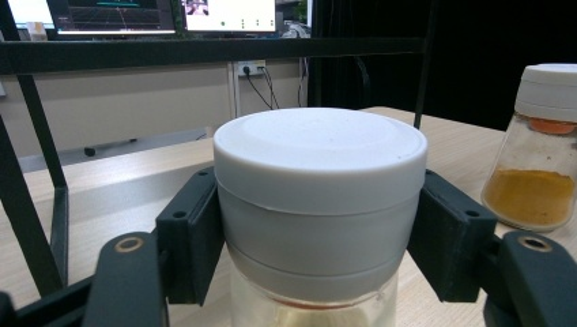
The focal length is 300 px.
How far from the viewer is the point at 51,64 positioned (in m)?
0.13

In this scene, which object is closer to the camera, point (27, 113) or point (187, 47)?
point (187, 47)

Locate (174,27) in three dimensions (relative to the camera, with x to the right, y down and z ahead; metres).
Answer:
(-0.625, -0.751, 1.621)

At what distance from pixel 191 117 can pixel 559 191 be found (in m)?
1.46

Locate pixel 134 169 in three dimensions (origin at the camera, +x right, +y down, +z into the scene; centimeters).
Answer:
(-17.7, 0.6, 33.8)

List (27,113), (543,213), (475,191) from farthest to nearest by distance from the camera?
(27,113)
(475,191)
(543,213)

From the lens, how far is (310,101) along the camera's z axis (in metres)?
1.70

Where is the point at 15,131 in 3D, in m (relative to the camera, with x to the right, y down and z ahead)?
(-1.035, -0.125, 1.114)

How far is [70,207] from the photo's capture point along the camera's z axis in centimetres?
26.4

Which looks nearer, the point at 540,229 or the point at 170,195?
the point at 540,229

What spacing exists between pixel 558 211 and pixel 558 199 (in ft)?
0.04

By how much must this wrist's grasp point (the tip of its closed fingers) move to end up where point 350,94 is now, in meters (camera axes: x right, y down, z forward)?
(0.297, -0.350, 1.344)

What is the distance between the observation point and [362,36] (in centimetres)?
129.5

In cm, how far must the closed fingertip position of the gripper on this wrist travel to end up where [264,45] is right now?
11.6

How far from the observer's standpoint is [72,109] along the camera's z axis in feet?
3.89

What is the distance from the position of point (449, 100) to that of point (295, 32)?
111.9 cm

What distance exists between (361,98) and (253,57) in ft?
4.27

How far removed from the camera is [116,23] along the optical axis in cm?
146.6

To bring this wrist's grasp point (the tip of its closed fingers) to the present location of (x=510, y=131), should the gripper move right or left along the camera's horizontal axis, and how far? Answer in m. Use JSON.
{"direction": "right", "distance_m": 0.153}

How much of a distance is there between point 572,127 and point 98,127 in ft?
4.82

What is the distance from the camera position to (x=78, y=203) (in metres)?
0.27

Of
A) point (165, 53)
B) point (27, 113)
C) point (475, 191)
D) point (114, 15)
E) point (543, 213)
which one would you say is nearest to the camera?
point (165, 53)

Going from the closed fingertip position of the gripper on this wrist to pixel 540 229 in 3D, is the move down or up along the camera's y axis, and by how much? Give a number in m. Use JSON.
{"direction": "down", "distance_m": 0.041}

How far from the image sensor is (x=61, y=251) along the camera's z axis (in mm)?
202

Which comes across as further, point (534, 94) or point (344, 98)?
point (344, 98)

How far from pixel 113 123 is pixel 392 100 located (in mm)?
1222

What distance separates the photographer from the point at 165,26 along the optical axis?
1.59m
